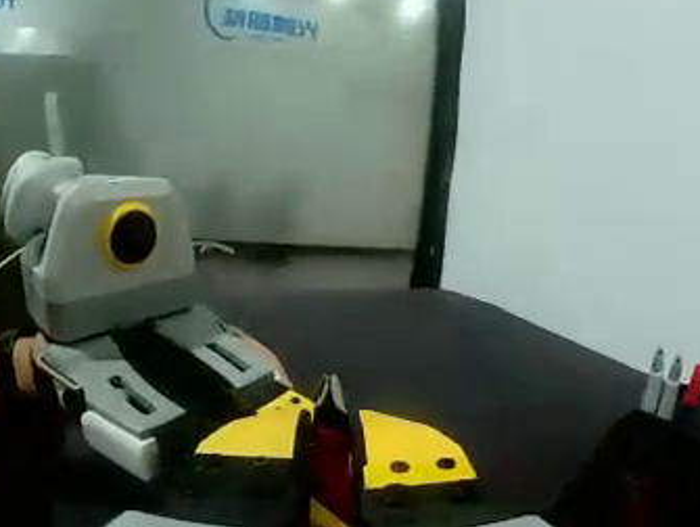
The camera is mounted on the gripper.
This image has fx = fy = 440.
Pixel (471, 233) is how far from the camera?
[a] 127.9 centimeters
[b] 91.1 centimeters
[b]
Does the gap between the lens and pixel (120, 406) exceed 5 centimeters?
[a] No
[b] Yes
[b]
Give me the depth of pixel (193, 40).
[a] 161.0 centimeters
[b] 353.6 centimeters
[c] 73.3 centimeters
[c]
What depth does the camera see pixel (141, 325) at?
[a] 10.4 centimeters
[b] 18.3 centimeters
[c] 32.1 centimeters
[b]
